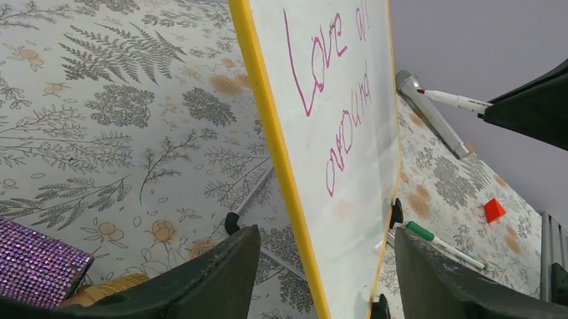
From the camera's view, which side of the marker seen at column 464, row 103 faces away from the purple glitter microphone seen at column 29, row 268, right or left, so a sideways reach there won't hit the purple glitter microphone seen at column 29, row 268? right
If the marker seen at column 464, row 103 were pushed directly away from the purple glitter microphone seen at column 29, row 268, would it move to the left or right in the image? right
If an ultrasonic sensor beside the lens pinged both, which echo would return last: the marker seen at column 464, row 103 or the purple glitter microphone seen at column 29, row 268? the marker
